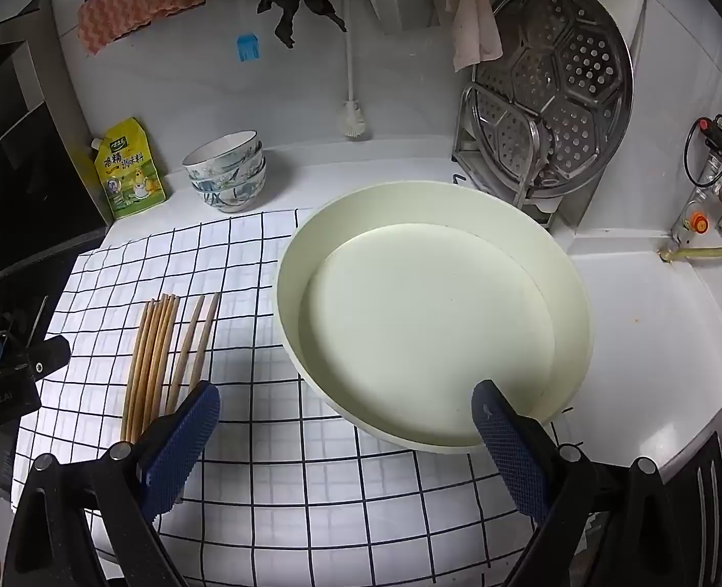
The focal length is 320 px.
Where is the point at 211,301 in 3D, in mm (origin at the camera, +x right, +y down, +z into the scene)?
(-177, 9, 346)

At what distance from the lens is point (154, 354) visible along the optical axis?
0.30 meters

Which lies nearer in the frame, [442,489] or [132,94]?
[442,489]

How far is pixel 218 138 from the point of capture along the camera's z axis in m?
0.46

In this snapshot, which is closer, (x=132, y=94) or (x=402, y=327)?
(x=402, y=327)

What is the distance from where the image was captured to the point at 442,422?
0.24 m

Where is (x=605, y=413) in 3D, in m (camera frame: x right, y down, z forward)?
(0.270, 0.127, 0.250)

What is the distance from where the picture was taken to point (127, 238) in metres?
0.44

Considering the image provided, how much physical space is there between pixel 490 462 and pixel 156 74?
0.68m

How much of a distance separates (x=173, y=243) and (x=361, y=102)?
1.221 feet

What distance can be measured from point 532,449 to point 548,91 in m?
0.40

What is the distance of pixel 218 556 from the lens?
0.18m

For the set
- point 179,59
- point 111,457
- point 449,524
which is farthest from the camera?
point 179,59

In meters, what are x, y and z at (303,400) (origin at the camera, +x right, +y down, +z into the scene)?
(-0.052, 0.098, 0.277)

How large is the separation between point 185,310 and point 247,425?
0.549ft

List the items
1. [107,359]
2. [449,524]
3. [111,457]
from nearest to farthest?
[111,457]
[449,524]
[107,359]

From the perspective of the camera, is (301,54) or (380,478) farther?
(301,54)

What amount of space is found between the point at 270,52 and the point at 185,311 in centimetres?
40.1

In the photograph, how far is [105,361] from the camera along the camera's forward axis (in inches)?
11.47

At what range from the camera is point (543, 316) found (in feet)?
0.99

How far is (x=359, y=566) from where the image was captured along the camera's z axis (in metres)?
0.18

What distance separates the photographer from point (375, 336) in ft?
0.95

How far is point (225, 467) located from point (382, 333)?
192 millimetres
